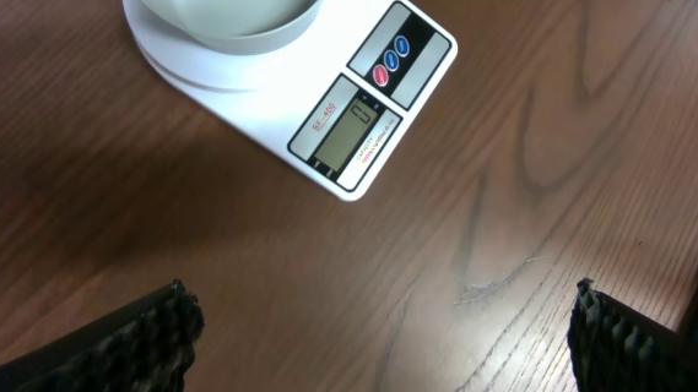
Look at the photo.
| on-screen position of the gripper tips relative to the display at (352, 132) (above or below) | below |
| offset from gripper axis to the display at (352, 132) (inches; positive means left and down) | (+1, +1) |
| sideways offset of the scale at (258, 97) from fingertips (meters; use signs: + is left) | +0.09 |
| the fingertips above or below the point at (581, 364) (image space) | above |
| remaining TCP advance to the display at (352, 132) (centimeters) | 19 |
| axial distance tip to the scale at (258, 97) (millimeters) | 193 |
